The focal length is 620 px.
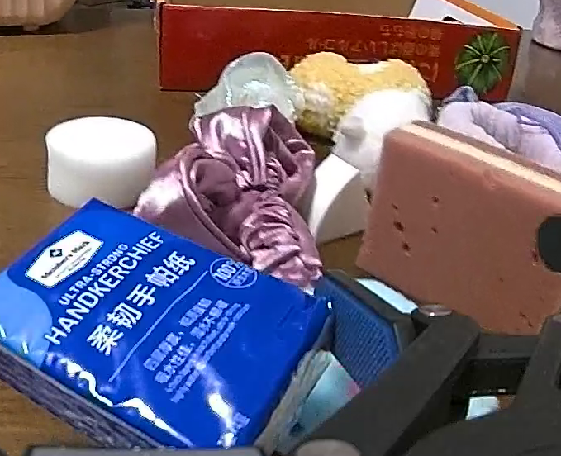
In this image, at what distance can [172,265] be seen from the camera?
0.465 ft

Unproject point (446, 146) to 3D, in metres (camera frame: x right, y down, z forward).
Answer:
(0.072, -0.033, 0.259)

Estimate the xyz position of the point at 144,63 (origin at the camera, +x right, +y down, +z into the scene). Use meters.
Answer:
(-0.124, -0.152, 0.546)

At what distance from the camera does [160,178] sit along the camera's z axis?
0.24 metres

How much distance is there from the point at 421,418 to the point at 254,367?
51 millimetres

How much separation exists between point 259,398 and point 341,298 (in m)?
0.03

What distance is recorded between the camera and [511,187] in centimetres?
23.9

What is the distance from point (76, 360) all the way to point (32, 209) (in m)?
0.21

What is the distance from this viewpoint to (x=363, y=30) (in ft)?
1.60

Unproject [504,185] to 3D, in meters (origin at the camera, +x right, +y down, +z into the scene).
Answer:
(0.092, -0.014, 0.241)

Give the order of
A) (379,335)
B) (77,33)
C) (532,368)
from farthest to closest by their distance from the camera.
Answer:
1. (77,33)
2. (379,335)
3. (532,368)

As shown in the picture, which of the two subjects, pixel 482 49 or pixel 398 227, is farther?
pixel 482 49

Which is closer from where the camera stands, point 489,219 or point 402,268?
point 489,219

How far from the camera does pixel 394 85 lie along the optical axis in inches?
15.20

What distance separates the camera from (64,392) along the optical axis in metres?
0.12

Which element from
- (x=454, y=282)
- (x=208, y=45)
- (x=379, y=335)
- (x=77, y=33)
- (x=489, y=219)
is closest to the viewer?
(x=379, y=335)

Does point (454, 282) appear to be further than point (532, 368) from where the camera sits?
Yes

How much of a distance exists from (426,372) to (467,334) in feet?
0.06

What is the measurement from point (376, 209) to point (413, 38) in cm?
27.2

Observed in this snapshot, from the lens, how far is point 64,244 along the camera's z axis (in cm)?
14.3

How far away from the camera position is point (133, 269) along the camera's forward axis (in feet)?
0.46

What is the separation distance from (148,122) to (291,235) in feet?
0.70

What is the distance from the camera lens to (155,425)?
112mm
